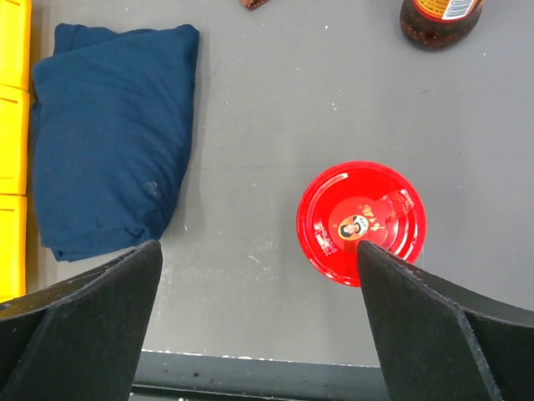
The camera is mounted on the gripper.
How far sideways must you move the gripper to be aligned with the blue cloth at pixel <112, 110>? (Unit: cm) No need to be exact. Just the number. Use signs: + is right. -15
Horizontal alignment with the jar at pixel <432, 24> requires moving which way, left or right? right
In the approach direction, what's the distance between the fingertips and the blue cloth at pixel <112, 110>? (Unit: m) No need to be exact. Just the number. 0.20
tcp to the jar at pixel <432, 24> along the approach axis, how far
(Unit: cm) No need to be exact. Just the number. 21
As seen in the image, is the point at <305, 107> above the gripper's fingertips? yes
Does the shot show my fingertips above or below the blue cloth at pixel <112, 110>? below
